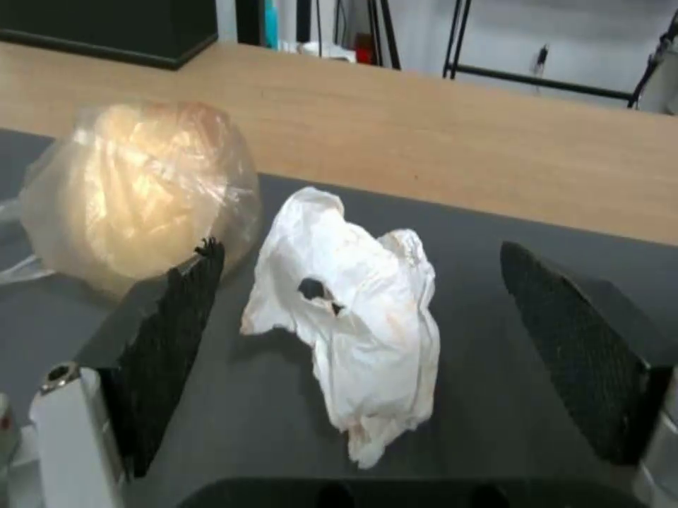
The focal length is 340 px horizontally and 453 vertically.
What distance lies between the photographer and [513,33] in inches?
93.96

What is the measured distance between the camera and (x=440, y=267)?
200mm

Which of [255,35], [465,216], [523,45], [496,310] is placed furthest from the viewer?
[523,45]

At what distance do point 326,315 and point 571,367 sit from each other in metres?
0.074

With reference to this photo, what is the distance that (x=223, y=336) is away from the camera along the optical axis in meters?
0.151

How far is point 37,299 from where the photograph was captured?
0.151 metres

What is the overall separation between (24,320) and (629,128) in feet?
1.797

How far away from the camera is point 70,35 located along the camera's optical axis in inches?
15.04

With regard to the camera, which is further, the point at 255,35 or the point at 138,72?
the point at 255,35

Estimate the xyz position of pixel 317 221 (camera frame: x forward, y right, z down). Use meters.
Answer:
(0.127, -0.008, -0.008)

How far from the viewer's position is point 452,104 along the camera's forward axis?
391 mm

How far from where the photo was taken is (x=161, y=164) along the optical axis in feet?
0.472

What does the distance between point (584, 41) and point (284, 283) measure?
9.866ft

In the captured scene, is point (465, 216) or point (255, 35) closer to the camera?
point (465, 216)

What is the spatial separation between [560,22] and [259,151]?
2.795 metres

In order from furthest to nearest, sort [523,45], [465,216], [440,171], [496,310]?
[523,45] > [440,171] > [465,216] > [496,310]

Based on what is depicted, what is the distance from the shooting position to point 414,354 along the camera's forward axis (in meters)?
0.120

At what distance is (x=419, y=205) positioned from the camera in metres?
0.240

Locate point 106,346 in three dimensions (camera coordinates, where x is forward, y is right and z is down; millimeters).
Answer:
(71, -48, 15)

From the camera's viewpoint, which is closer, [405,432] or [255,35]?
[405,432]

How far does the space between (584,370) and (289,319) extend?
90 mm

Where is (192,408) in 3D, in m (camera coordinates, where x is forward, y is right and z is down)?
(0.129, -0.055, 0.044)

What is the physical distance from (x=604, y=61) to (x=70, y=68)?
307.1 centimetres
